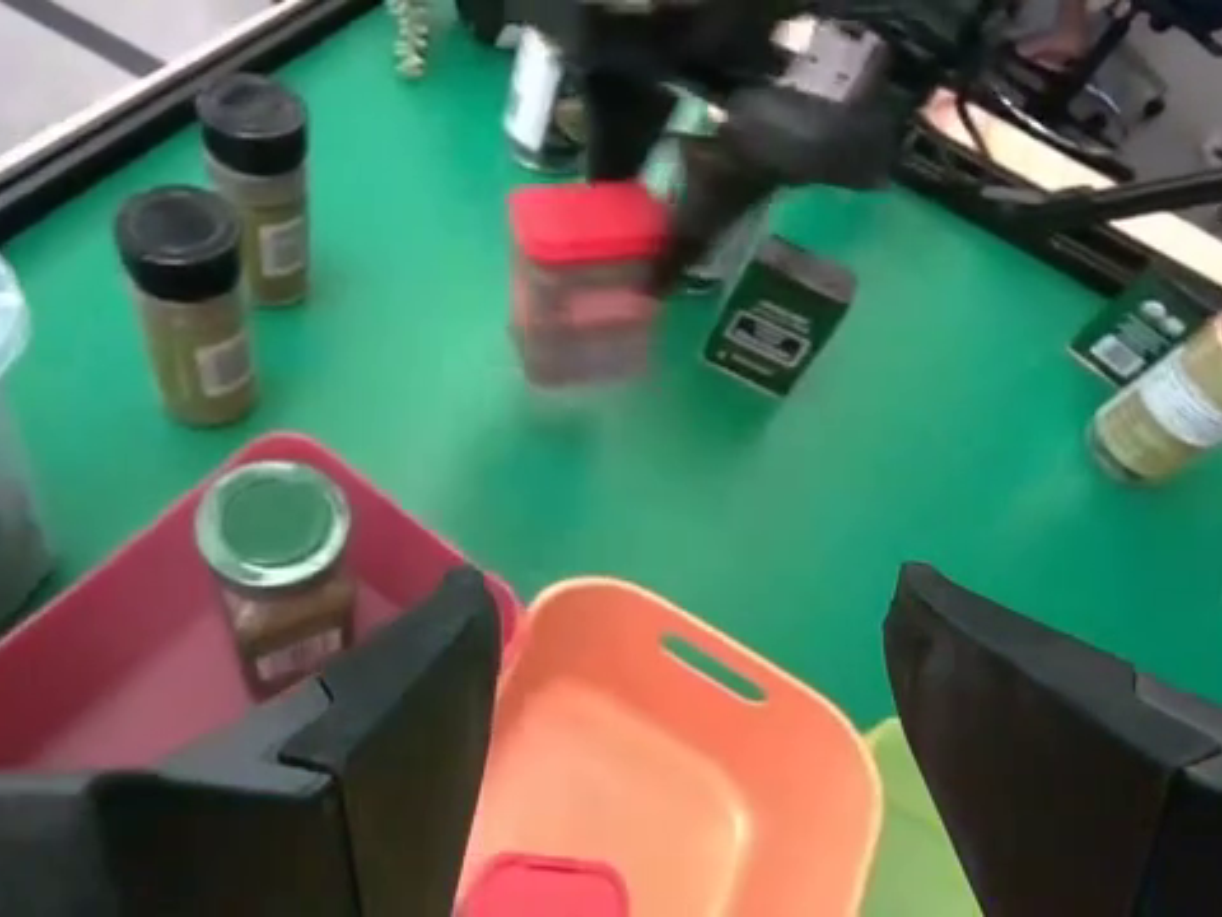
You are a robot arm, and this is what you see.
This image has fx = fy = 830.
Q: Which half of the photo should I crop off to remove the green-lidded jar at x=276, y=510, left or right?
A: left
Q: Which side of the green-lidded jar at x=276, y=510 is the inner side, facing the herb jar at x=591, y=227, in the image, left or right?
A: right
